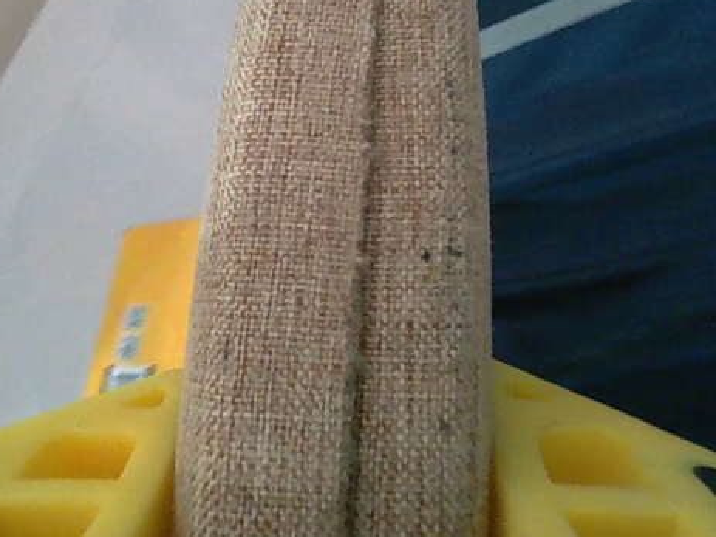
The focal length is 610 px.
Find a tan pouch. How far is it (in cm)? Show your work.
Pixel: (345, 116)
Endpoints: (212, 177), (487, 182)
Span in the image = √((487 − 212)² + (182 − 177)²) = 275 px
Actual span ≈ 3.0 cm
Depth = focal length × actual span ÷ span in the image = 610 × 3.0 ÷ 275 = 6.7 cm
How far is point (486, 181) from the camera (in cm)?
6.9
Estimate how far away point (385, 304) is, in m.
0.061
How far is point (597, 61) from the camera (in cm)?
20.7
